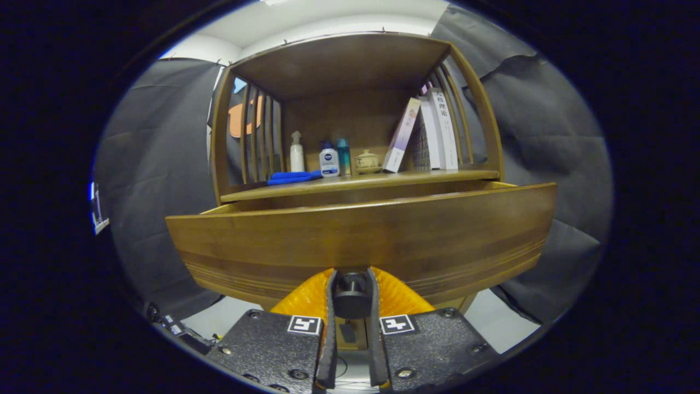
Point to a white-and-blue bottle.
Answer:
(328,160)

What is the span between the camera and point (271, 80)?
1.170ft

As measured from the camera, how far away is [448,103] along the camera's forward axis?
1.132ft

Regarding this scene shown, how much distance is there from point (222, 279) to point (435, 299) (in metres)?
0.257

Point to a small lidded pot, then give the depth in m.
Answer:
(367,160), 0.510 m

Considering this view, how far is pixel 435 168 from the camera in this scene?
427 mm

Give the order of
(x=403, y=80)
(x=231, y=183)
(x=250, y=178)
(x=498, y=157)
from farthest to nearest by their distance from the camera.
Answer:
(x=231, y=183), (x=403, y=80), (x=250, y=178), (x=498, y=157)

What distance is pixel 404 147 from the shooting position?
1.320 ft

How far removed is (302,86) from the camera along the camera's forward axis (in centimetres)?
44.2

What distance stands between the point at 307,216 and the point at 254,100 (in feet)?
1.621

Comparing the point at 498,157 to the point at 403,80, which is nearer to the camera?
the point at 498,157

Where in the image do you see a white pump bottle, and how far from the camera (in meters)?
(296, 152), 0.543 meters

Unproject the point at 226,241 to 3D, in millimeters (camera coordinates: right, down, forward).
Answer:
(-132, 49, 140)

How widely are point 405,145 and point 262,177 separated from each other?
1.318ft

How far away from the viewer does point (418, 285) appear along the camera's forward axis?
0.142 m

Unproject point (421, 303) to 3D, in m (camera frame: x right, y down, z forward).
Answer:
(0.038, 0.068, 0.078)

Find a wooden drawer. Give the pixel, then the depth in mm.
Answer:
[361, 235], 133 mm

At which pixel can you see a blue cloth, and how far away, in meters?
(292, 177), 0.467 meters

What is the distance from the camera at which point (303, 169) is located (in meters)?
0.566

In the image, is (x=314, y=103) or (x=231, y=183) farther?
(x=231, y=183)

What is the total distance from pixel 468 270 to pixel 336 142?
1.866ft

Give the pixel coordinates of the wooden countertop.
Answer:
[437,176]

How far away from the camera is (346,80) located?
44.0 centimetres
